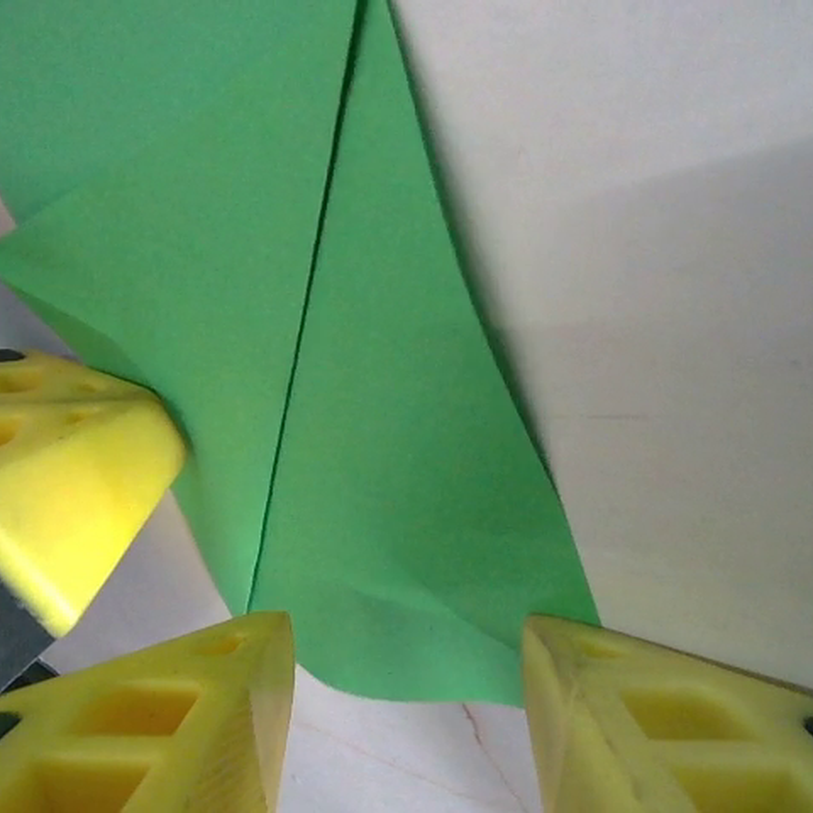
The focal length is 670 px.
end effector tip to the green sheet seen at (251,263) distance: 5.8 centimetres
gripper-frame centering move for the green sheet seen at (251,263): left by 2.3 centimetres / up by 4.9 centimetres
